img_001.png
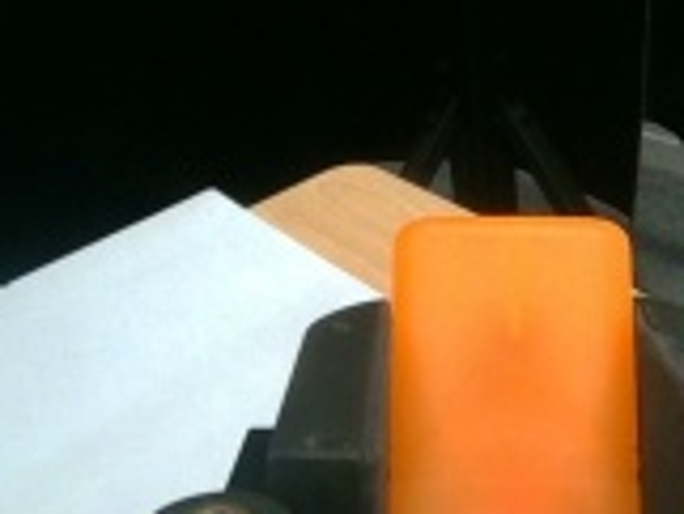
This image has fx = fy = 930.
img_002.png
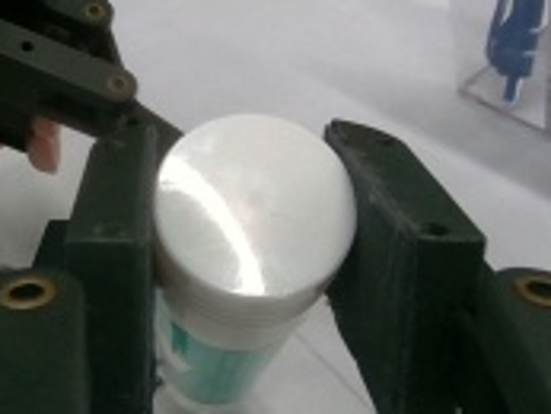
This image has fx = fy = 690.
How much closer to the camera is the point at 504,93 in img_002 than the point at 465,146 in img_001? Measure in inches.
47.6 inches
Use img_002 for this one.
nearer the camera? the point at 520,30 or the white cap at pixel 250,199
the white cap at pixel 250,199
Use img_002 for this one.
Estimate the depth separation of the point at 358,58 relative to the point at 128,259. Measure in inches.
roughly 9.1 inches
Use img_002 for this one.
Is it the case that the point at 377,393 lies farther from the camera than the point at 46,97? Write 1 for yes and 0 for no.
0
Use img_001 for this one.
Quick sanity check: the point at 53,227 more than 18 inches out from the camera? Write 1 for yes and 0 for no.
1
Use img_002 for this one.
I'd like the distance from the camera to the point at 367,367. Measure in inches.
roughly 3.5 inches
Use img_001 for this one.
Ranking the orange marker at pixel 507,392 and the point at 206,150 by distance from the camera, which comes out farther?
the point at 206,150
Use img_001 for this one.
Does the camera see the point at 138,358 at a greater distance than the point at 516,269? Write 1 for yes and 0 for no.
1
